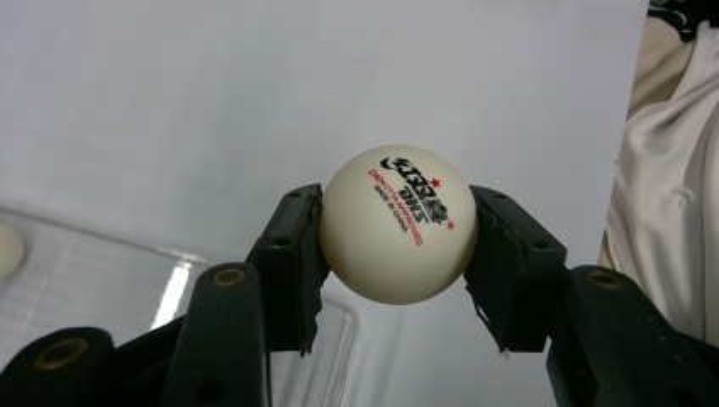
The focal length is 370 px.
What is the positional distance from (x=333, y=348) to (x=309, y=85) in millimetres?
190

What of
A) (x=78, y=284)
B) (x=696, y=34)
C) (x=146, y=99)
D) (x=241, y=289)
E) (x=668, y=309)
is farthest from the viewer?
(x=696, y=34)

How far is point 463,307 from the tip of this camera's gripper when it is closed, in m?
0.173

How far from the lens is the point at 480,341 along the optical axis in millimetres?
256

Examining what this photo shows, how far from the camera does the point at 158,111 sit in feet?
0.868

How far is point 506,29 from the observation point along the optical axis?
29.3 cm

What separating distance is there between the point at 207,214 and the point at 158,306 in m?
0.069

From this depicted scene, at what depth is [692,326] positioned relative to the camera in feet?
0.992

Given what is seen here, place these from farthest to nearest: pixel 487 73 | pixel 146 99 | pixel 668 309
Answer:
pixel 668 309
pixel 487 73
pixel 146 99

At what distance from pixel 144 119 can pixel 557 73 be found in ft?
1.038

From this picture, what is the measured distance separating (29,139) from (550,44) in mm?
396

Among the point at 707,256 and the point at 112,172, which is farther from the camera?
the point at 707,256

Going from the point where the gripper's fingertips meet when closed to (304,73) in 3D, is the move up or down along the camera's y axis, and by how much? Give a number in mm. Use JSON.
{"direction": "up", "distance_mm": 104}

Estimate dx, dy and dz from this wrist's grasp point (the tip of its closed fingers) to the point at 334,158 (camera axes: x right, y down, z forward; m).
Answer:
(-0.027, -0.039, 0.155)

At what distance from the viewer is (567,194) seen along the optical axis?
276 millimetres

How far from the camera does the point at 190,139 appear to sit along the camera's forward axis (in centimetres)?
26.3

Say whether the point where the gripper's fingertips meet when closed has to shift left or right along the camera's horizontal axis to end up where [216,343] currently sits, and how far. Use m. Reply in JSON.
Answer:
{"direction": "left", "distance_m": 0.031}

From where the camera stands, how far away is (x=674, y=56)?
0.337 m

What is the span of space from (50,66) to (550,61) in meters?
0.378

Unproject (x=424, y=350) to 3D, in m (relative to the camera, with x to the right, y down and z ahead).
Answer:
(0.046, 0.101, 0.252)

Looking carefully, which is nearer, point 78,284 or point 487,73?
point 78,284

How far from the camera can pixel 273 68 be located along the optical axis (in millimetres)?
275

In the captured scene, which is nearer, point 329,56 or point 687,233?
point 329,56

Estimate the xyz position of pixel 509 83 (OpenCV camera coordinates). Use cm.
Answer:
(11.9, -9.3, 28.7)

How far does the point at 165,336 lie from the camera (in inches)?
2.60

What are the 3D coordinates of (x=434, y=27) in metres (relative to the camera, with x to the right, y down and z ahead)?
(0.061, -0.139, 0.289)

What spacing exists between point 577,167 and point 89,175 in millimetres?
357
